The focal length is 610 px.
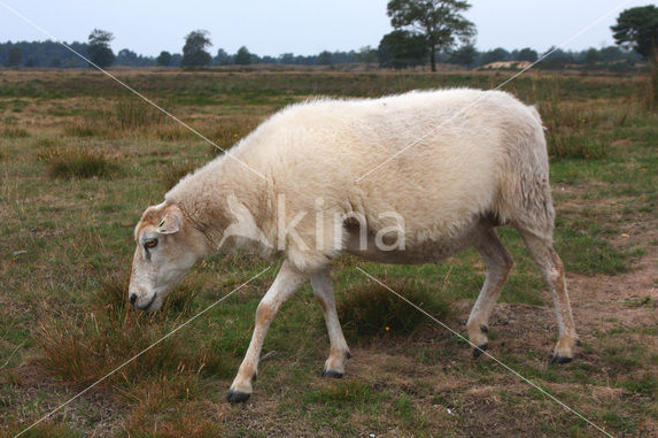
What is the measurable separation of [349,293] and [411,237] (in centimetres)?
125

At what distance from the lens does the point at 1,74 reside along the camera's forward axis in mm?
57810

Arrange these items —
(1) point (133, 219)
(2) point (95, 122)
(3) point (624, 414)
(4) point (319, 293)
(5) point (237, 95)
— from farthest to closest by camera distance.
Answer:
1. (5) point (237, 95)
2. (2) point (95, 122)
3. (1) point (133, 219)
4. (4) point (319, 293)
5. (3) point (624, 414)

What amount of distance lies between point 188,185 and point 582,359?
3.10 m

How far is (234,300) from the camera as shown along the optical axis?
559 cm

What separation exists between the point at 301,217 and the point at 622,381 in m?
2.38

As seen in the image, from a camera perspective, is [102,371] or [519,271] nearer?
[102,371]

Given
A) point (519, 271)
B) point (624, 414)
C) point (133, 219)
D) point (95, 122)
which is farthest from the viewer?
point (95, 122)

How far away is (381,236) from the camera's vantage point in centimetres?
409

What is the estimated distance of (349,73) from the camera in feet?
198

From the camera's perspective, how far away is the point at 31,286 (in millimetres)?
5440

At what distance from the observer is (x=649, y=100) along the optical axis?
45.5 ft

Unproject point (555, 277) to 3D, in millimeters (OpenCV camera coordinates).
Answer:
(1640, 425, 4477)

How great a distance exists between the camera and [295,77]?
175 feet

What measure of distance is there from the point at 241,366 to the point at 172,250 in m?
0.92

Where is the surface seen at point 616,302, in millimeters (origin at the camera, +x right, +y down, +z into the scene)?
(2533, 740, 5459)

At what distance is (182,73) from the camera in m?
64.2

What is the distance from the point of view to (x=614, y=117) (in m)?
13.7

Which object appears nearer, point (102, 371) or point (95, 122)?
point (102, 371)

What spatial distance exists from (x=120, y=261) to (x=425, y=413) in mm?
3676

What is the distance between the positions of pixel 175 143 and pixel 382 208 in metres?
9.38

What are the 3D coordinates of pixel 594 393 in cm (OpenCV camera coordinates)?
(169, 111, 393)

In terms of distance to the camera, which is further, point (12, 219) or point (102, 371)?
point (12, 219)
